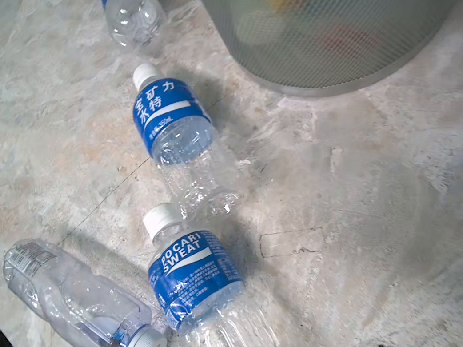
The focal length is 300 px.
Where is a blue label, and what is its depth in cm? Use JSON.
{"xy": [193, 271], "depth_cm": 21.5}
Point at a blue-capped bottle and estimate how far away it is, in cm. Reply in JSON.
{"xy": [133, 10], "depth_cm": 30.2}
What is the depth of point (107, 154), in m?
0.347
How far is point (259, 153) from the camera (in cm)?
28.3
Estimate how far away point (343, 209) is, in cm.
24.7
